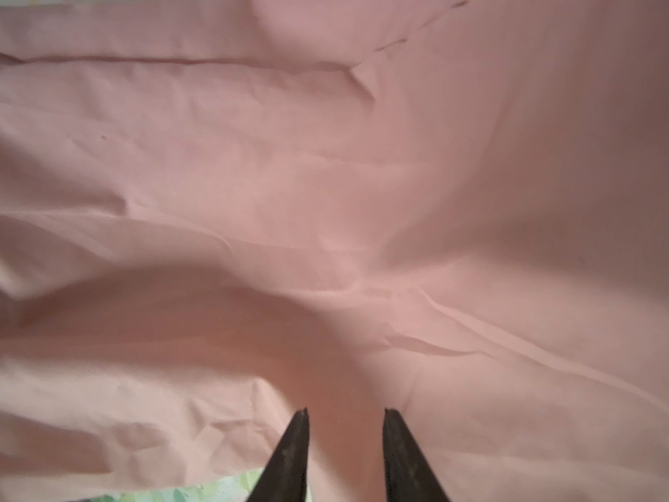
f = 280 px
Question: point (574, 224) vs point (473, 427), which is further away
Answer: point (473, 427)

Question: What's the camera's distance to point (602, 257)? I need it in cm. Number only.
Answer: 12.6

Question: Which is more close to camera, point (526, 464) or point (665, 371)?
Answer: point (665, 371)

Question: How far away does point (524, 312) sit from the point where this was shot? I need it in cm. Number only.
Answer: 14.1

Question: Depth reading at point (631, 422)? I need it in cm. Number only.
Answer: 12.3

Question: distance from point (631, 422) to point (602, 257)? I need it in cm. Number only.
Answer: 7.4

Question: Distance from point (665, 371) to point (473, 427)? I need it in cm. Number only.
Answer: 9.0

